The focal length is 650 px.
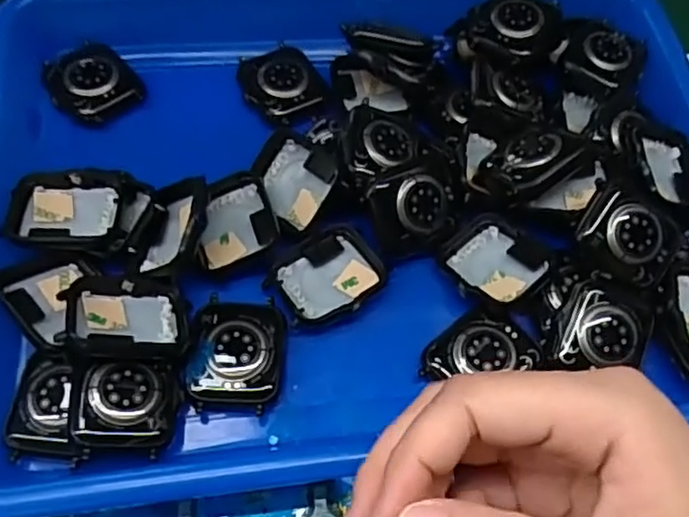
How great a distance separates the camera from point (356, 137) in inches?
11.03

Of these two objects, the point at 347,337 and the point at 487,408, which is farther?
the point at 347,337

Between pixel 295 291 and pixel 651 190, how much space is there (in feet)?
0.516

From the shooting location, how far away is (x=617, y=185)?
271 millimetres

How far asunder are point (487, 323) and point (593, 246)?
0.053 m

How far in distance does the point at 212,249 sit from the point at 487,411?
15.1cm

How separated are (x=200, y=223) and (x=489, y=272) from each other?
0.121 m

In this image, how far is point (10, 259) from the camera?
25.6 cm

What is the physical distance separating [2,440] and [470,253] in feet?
0.638

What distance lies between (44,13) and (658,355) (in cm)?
31.4

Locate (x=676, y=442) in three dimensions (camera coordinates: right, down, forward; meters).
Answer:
(0.083, 0.046, 0.158)

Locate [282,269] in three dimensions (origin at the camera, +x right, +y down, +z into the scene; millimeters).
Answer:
(-25, 5, 273)

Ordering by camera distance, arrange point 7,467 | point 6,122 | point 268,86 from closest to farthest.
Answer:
point 7,467, point 6,122, point 268,86

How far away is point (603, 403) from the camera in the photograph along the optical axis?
15.9 cm

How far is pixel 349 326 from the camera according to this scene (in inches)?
10.43

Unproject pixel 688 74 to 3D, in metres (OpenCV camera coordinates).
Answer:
(0.169, -0.090, 0.322)

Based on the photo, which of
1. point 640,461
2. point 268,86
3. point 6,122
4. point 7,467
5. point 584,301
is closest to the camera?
point 640,461

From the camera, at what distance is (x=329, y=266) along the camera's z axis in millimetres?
279

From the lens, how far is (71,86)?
0.310 meters

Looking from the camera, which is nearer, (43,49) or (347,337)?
(347,337)

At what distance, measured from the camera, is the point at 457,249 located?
28.0 centimetres

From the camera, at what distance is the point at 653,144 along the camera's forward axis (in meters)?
0.305
